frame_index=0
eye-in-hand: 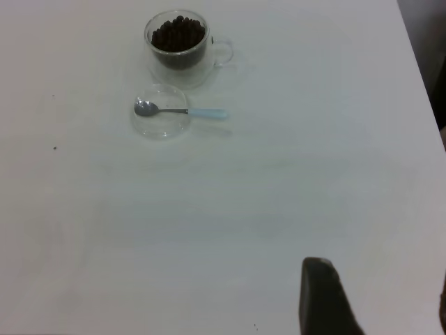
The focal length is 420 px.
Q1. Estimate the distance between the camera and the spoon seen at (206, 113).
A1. approx. 57.4 cm

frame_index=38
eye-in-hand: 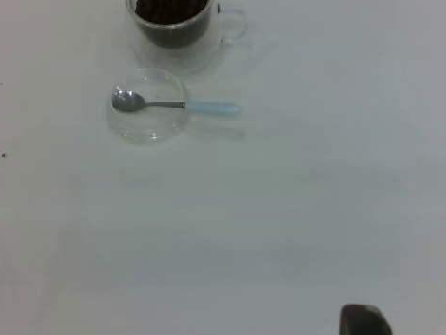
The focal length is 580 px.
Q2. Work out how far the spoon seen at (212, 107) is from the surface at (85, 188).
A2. approx. 14.7 cm

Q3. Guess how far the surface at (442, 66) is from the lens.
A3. approx. 58.8 cm

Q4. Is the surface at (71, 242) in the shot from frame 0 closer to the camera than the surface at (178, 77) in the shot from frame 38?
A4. yes

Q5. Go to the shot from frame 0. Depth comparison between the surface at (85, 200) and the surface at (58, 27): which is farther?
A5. the surface at (58, 27)

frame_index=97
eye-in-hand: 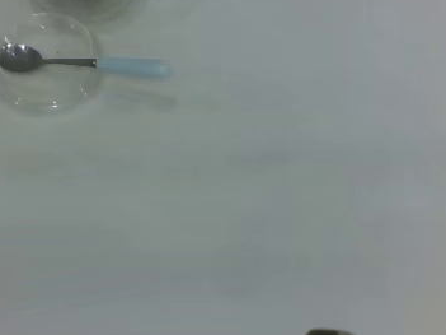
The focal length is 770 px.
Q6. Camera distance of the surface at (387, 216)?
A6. approx. 51.4 cm

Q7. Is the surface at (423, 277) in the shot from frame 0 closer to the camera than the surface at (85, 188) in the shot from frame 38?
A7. yes

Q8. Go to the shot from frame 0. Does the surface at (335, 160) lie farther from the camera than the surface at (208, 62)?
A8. no

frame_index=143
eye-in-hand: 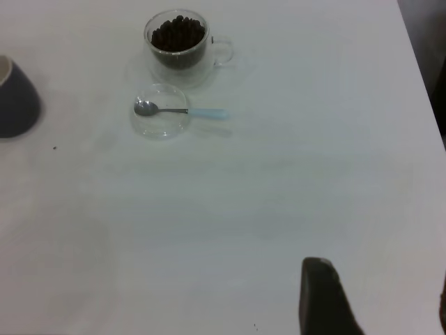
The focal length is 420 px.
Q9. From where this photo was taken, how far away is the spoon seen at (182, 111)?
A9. approx. 57.5 cm

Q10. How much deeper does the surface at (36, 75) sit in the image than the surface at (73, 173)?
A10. approx. 8.7 cm

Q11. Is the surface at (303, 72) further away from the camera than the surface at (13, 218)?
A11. yes

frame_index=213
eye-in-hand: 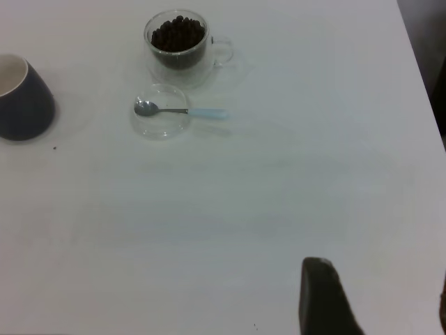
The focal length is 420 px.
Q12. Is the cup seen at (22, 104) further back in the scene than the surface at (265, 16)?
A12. no

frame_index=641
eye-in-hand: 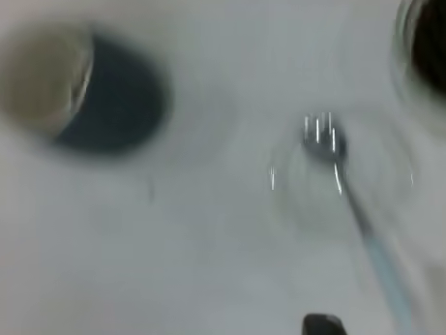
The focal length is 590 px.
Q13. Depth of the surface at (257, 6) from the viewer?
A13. approx. 39.0 cm

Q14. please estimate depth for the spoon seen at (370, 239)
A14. approx. 35.1 cm

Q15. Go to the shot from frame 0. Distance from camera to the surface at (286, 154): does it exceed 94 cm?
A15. no

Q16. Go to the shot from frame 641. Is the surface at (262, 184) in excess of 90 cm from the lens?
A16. no

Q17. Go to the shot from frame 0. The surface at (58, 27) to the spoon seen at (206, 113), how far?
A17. approx. 29.2 cm

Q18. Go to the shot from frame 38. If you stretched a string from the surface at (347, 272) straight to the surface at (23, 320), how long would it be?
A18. approx. 26.8 cm

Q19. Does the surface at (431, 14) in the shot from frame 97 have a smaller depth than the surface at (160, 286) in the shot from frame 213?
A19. no

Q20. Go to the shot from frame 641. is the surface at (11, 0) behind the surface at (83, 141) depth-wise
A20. yes

